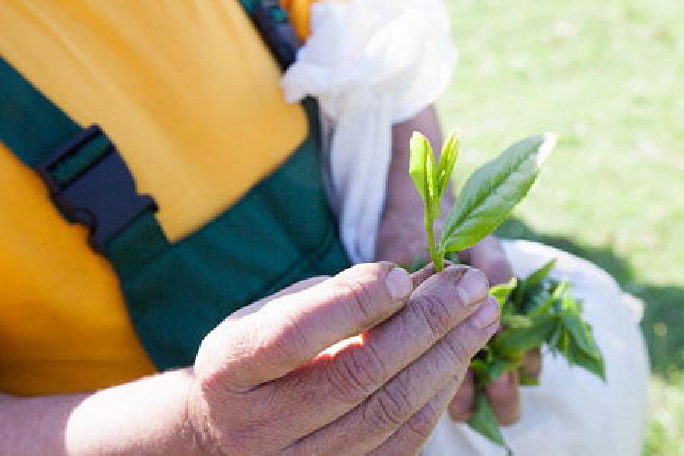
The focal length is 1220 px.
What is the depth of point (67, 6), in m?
0.637
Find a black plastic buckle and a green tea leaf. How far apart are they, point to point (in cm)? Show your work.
Black plastic buckle: at (96, 189), depth ≈ 61.7 cm
Green tea leaf: at (494, 192), depth ≈ 51.8 cm
Difference across the image ≈ 18.9 cm
Depth difference = 61.7 - 51.8 = 9.9 cm
Total distance = √(difference across the image² + depth difference²) = √(18.9² + 9.9²) = 21.3 cm
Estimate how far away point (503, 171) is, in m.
0.517
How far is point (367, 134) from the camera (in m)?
0.753
